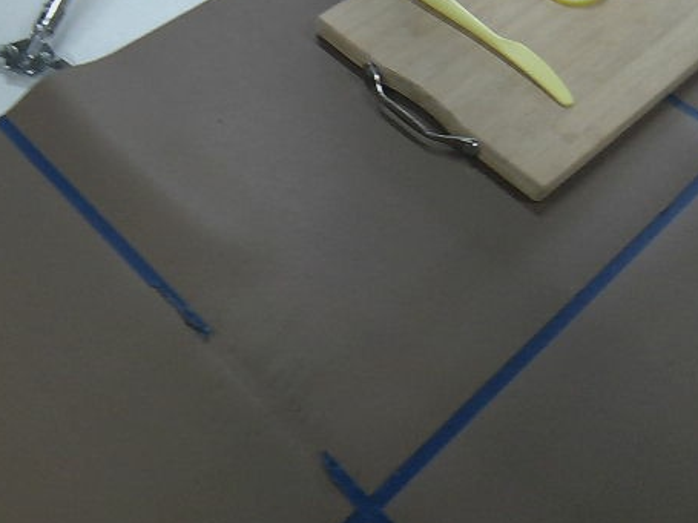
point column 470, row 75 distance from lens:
566 millimeters
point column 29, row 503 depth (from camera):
384 millimeters
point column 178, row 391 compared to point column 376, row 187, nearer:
point column 178, row 391
